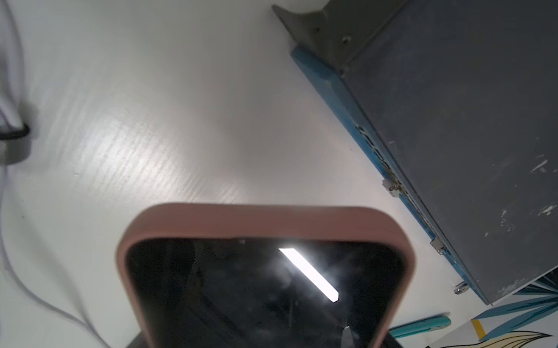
Find the distance between pixel column 106, row 336 and the camera. 0.21 m
What's the depth of pixel column 501, row 336 in this frame? 0.57 m
Is pixel column 35, row 273 nearer than 0.3 m to the camera or not? (Y/N) Y
How far is pixel column 28, row 53 from me, looking through this camera? 0.10 m
camera-to-pixel column 457, row 201 minus camera-to-pixel column 57, row 48? 0.08 m
Next, the distance between pixel column 106, row 336 and pixel column 57, row 48. 0.22 m
What is the depth value of pixel column 531, row 113? 0.15 m
